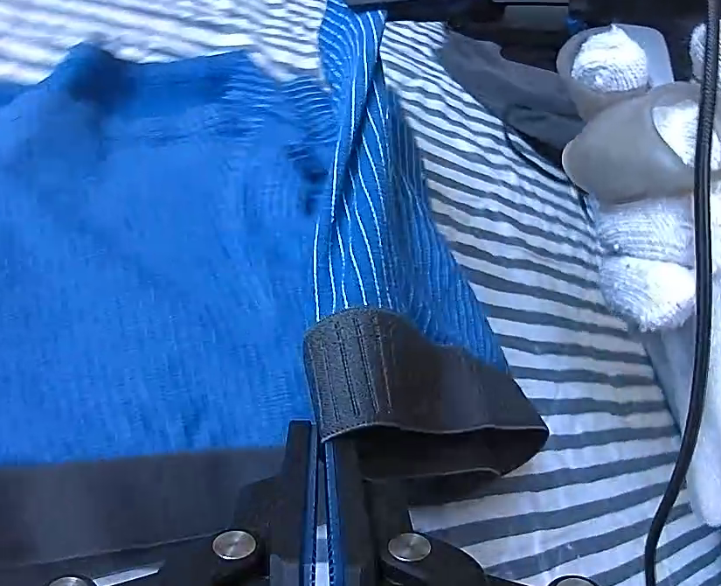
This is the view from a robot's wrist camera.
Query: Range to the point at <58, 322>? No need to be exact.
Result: Around 168 millimeters
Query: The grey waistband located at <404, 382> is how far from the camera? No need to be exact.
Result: Around 145 millimeters
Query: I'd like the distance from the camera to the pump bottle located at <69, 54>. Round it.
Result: This image doesn't seem to have a pump bottle in it.
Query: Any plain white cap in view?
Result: No
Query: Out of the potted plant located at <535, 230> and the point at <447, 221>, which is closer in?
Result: I'd need a view that shows the potted plant, and this one doesn't.
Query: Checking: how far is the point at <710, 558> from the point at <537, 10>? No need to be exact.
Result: Around 394 millimeters
